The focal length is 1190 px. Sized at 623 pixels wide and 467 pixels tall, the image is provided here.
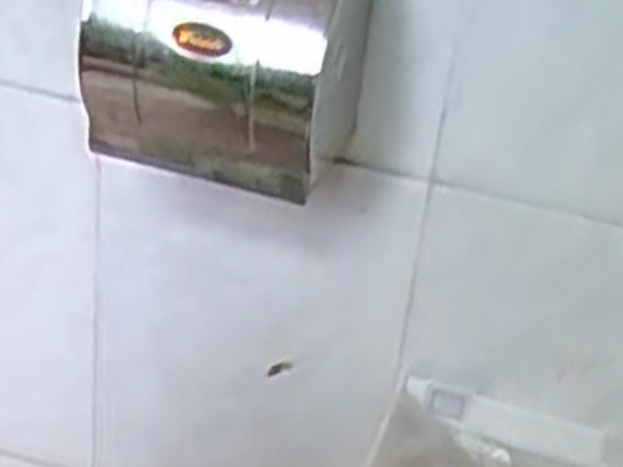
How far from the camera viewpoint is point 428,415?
2.488ft

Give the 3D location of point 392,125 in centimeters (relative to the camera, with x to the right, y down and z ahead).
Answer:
(4.6, -6.1, 67.6)

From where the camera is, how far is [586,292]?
687 millimetres

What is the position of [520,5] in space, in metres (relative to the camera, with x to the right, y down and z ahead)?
(0.111, -0.121, 0.632)

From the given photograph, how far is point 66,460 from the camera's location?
88.2cm

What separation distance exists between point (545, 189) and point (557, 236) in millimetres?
29

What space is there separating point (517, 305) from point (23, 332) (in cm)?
36.2

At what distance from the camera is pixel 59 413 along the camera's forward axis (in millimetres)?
874

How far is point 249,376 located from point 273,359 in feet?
0.087

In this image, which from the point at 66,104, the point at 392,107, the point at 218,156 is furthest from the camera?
the point at 66,104

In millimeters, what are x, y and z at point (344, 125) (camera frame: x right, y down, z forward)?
(18, -59, 646)

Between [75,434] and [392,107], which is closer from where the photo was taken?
[392,107]

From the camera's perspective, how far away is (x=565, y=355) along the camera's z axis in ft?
2.329

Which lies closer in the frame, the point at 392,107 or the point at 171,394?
the point at 392,107

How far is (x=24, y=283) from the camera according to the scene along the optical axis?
837 mm

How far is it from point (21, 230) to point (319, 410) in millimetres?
237

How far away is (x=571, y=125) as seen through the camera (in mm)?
648

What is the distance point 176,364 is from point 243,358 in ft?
0.184

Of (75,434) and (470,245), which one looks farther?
(75,434)

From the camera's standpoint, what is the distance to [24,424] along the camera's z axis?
88.6 centimetres

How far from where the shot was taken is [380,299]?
2.392ft

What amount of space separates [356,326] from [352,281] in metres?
0.035

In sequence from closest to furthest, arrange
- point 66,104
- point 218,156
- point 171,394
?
point 218,156 → point 66,104 → point 171,394
